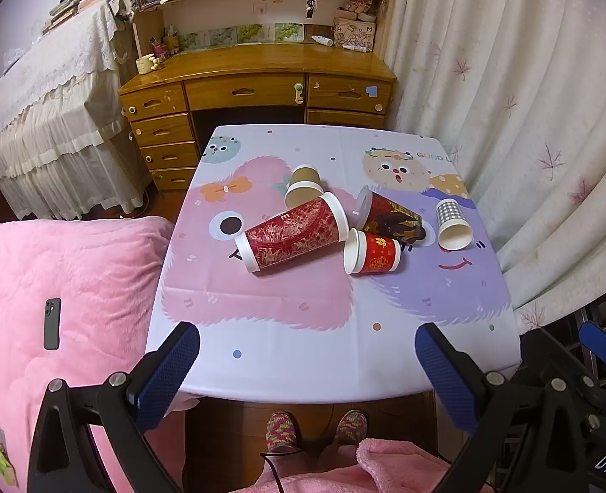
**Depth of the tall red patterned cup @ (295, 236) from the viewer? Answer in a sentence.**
It's 41.3 cm away.

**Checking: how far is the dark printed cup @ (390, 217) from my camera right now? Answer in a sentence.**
The camera is 44.1 cm from the dark printed cup @ (390, 217).

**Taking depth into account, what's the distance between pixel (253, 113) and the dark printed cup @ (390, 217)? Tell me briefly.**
Close to 97.8 cm.

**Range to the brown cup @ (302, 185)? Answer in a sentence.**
It's 47.7 cm away.

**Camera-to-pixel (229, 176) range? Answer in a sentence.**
Its depth is about 57.6 cm.

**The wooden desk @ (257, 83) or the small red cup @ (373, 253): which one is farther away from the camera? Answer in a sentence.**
The wooden desk is the farther one.

